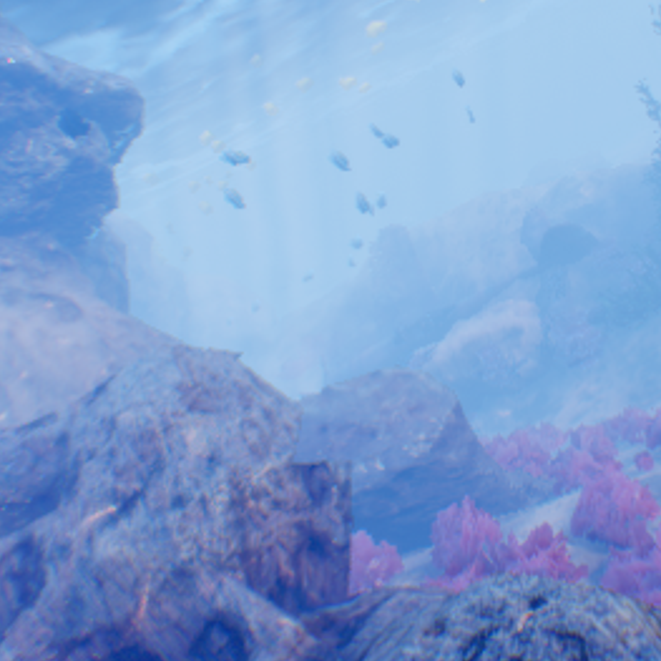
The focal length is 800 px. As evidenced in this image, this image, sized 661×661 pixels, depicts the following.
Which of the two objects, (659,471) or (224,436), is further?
(659,471)

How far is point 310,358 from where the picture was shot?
3573cm

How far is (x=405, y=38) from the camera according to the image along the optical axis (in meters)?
47.8

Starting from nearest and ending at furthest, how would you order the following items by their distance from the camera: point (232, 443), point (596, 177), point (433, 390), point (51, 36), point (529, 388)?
point (232, 443), point (433, 390), point (51, 36), point (529, 388), point (596, 177)

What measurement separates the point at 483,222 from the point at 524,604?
1092 inches

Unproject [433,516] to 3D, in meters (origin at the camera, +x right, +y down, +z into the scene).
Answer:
(1.51, 2.43, 11.61)

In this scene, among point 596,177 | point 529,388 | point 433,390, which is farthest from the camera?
point 596,177

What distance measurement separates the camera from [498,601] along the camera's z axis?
4729 mm

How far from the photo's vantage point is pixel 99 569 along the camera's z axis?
8.05m

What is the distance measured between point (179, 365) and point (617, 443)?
9704 millimetres

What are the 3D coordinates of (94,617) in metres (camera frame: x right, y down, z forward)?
(-1.82, 2.27, 8.04)

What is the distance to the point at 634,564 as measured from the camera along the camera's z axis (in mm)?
9006

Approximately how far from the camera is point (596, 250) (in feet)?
79.3

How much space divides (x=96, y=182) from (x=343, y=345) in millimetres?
19369

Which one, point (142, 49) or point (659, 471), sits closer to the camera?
point (659, 471)

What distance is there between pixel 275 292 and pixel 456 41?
2601 centimetres

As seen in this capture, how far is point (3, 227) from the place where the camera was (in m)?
16.4

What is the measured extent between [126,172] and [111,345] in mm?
35240

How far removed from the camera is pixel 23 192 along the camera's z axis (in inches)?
631

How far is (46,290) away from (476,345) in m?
12.0

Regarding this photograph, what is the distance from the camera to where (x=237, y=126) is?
51093 millimetres

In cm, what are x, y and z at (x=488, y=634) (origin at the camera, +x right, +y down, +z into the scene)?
(89, 156, 457)

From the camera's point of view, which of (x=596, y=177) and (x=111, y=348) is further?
(x=596, y=177)
